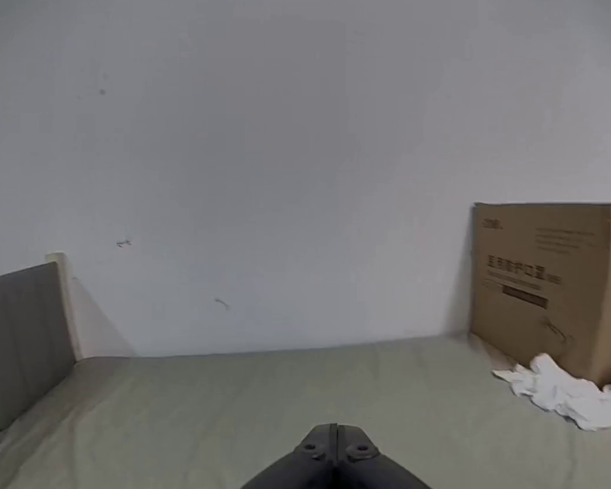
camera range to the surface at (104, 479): 430 millimetres
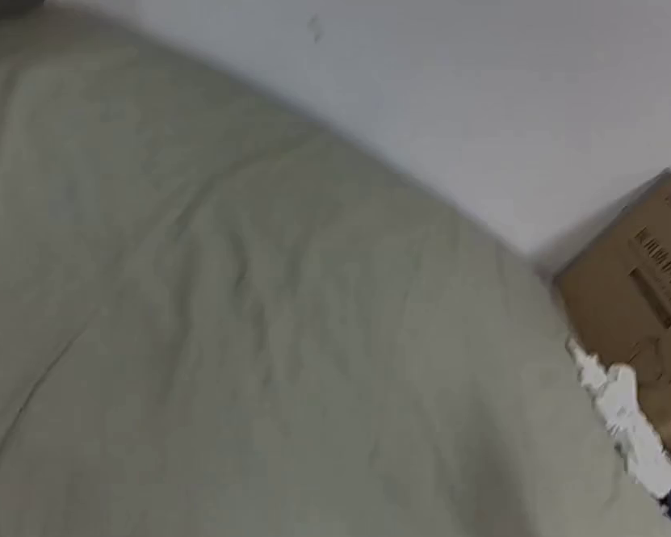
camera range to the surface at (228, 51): 945 millimetres
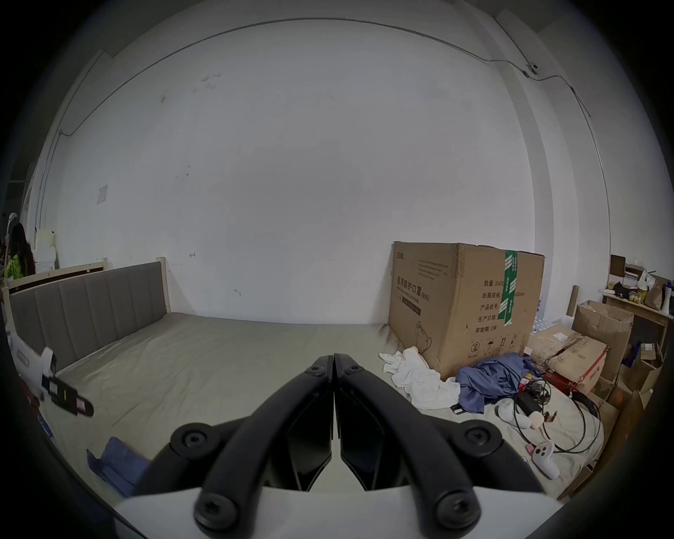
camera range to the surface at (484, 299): 541 millimetres
